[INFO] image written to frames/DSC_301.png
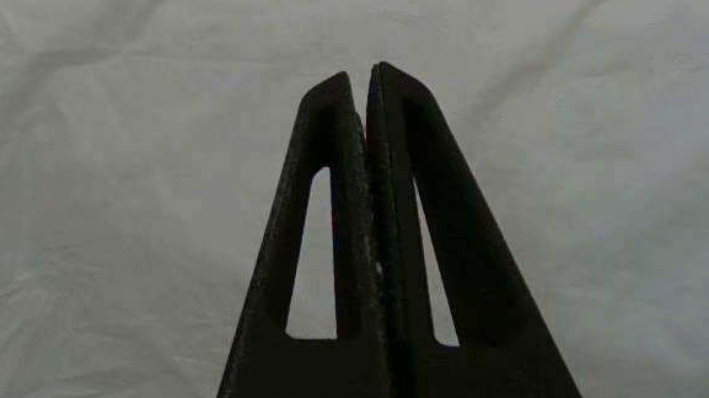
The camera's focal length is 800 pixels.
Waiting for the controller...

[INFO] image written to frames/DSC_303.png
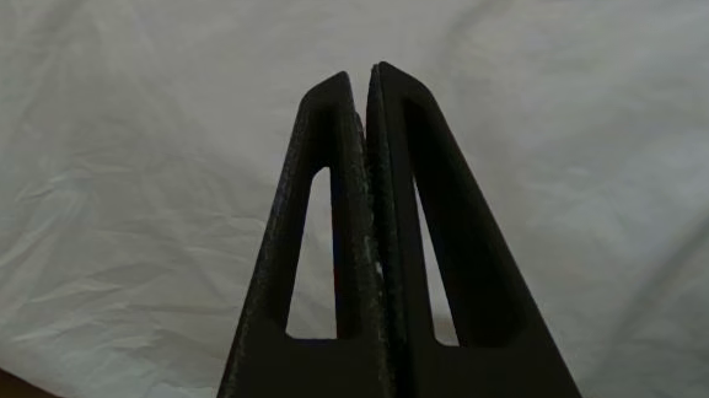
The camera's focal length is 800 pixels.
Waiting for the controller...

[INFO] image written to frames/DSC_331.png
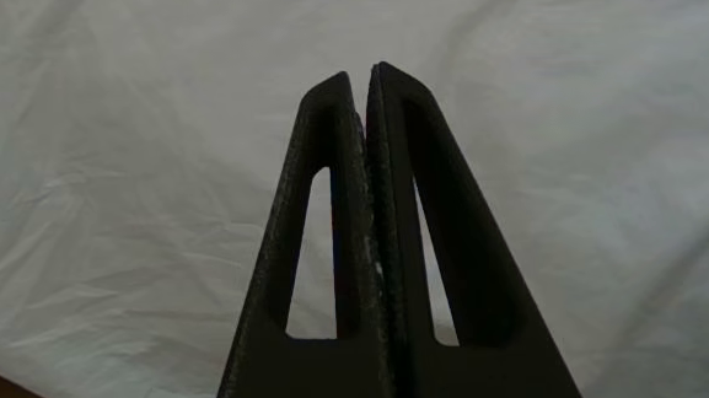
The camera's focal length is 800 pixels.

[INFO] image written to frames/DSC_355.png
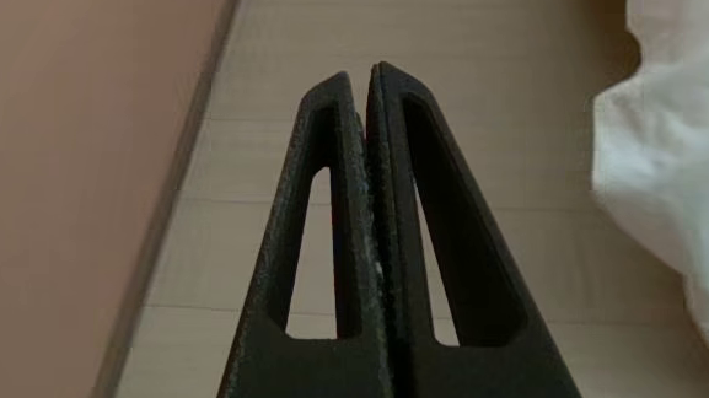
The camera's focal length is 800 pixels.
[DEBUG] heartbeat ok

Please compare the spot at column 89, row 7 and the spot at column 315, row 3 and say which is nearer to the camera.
The nearer to the camera, of the spot at column 89, row 7 and the spot at column 315, row 3, is the spot at column 89, row 7.
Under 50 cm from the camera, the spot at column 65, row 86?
no
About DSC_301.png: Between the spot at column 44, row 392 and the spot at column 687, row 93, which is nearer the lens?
Comparing how far the spot at column 687, row 93 and the spot at column 44, row 392 are from the camera, the nearer is the spot at column 687, row 93.
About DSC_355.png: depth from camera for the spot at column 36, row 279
From where the picture was taken, the spot at column 36, row 279 is about 70.8 cm away.
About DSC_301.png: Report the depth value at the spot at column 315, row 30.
The spot at column 315, row 30 is at a depth of 43.4 cm.
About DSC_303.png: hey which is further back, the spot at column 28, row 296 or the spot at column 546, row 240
Seen from the camera, of the spot at column 28, row 296 and the spot at column 546, row 240 the further one is the spot at column 28, row 296.
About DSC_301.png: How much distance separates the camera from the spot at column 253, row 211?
Seen from the camera, the spot at column 253, row 211 lies at a depth of 43.8 cm.
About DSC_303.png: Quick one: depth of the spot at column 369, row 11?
The distance between the lens and the spot at column 369, row 11 is 49.9 cm.
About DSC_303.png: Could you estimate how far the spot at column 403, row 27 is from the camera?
In camera coordinates, the spot at column 403, row 27 has a depth of 49.8 cm.
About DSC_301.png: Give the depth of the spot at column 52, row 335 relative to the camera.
The spot at column 52, row 335 sits 51.2 cm from the camera.
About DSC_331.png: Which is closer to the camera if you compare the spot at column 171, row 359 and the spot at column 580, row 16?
Out of the spot at column 171, row 359 and the spot at column 580, row 16, closest to the camera is the spot at column 580, row 16.
